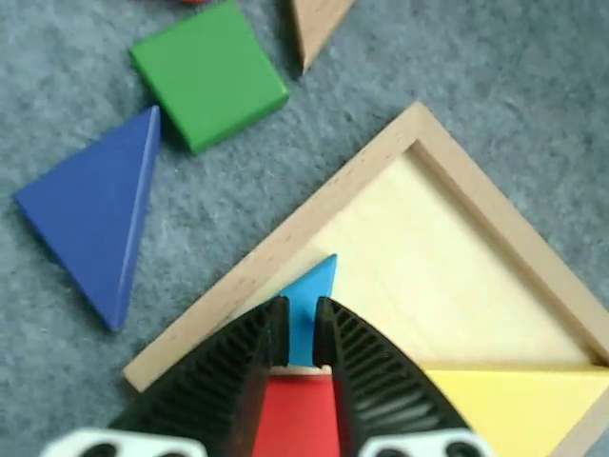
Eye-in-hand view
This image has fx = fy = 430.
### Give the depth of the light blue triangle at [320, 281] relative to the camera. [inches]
5.1

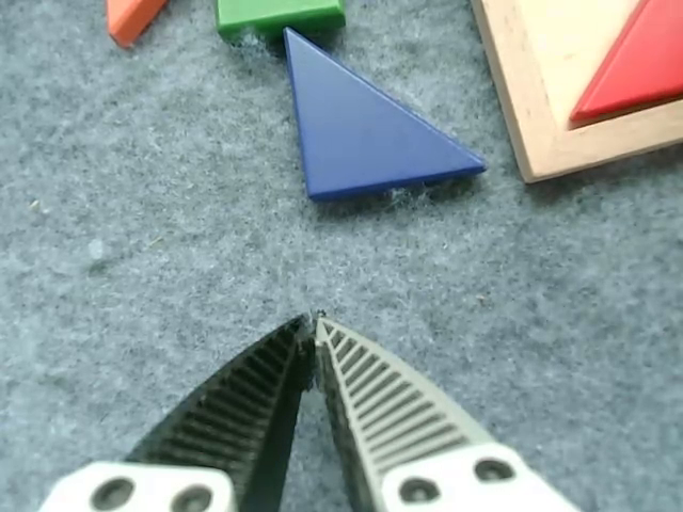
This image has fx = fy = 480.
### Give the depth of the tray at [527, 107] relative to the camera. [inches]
4.9

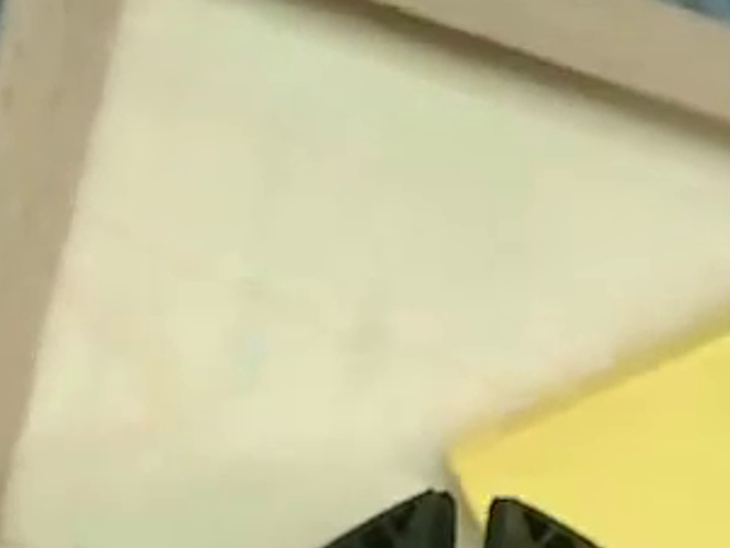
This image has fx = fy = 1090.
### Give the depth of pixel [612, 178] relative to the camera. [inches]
5.1

